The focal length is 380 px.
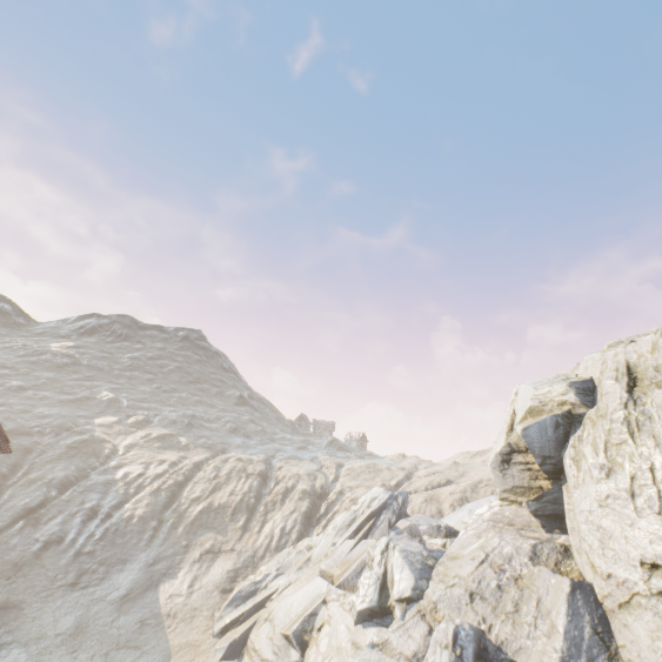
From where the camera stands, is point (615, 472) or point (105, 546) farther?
point (105, 546)

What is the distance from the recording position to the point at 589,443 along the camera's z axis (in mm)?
19328

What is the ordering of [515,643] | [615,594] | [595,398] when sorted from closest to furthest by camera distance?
1. [615,594]
2. [515,643]
3. [595,398]

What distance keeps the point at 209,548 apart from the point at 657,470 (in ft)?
117

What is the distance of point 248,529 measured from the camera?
3970 centimetres

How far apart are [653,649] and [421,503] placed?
97.7 ft

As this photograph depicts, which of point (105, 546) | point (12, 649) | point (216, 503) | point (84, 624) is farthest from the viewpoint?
point (216, 503)

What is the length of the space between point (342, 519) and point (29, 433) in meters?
42.3

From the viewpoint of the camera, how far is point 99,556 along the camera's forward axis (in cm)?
3253

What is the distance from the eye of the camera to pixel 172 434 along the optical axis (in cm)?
6037

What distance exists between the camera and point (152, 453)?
175 ft

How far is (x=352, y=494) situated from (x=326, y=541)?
13602 mm

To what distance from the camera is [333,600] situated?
25143 mm

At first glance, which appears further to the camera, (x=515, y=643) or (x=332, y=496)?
(x=332, y=496)

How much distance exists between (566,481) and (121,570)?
34.6 metres

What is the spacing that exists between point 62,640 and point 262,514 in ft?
65.0

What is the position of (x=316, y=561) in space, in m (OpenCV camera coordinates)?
(-1.20, 18.99, 31.48)

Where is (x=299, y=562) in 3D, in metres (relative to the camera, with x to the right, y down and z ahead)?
(-2.77, 19.98, 32.94)

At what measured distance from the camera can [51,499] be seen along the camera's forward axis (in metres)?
38.0

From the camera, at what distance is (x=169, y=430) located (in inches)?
2471

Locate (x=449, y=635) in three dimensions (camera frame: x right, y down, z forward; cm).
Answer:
(536, 1380, 1748)

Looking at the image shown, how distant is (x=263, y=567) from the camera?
3450cm

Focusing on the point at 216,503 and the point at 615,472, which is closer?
the point at 615,472
